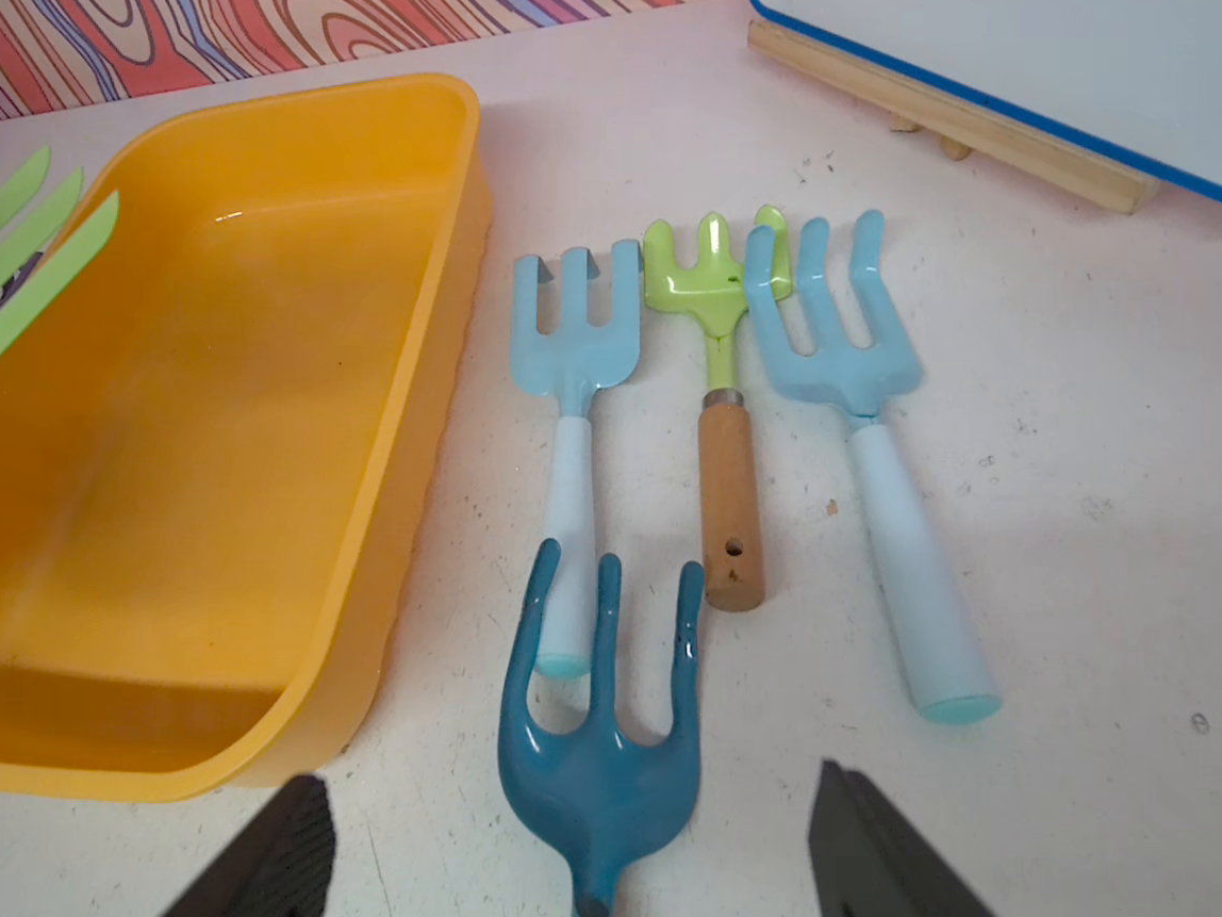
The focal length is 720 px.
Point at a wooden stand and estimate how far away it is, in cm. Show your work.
Position in the image: (968, 127)
Edge pixels: (751, 45), (1141, 204)
Apparent size = √((1141 - 751)² + (204 - 45)²) = 421 px
Actual size ≈ 21.7 cm
Distance = focal length · actual size / apparent size = 720 · 21.7 / 421 = 37.1 cm
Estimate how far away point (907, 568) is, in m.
0.258
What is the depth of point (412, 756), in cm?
27.9
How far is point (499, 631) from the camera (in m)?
0.300
